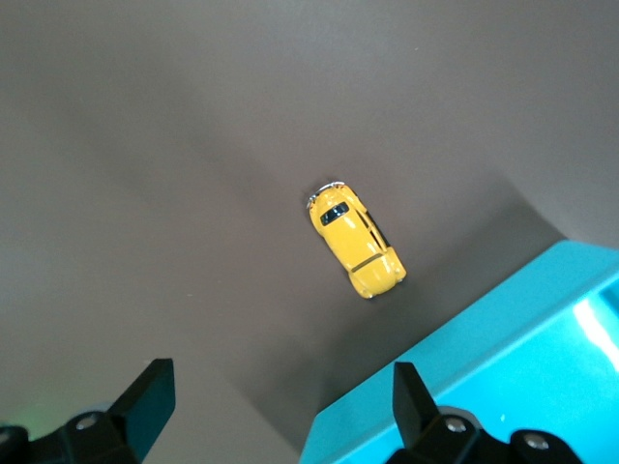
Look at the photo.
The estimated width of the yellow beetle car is 0.04 m.
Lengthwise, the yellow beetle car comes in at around 0.11 m.
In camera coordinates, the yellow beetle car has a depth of 0.32 m.
